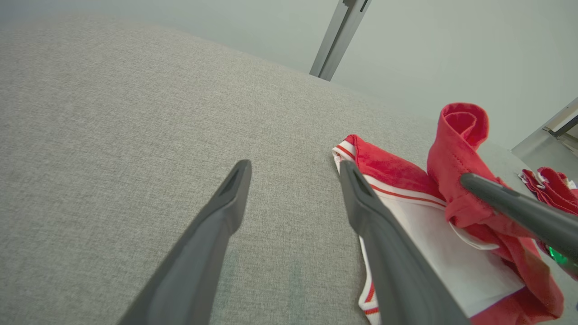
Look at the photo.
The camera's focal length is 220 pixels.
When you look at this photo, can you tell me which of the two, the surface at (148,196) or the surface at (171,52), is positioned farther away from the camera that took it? surface at (171,52)
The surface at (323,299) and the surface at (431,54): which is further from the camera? surface at (431,54)
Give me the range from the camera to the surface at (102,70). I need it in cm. 23.1
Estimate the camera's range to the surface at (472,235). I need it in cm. 18.2
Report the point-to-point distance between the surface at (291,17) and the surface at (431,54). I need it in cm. 46.2
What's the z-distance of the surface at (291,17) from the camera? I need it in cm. 60.8
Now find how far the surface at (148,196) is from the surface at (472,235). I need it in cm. 26.4
